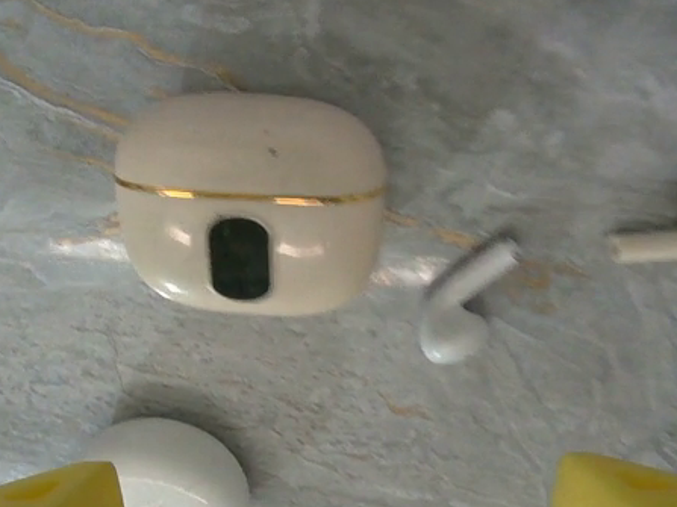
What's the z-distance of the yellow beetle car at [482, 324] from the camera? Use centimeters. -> no yellow beetle car in this image
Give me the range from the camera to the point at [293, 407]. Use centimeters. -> 15.9cm
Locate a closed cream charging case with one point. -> [250, 202]
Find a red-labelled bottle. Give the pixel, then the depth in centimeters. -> not in frame
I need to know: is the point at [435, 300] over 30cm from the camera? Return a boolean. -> false
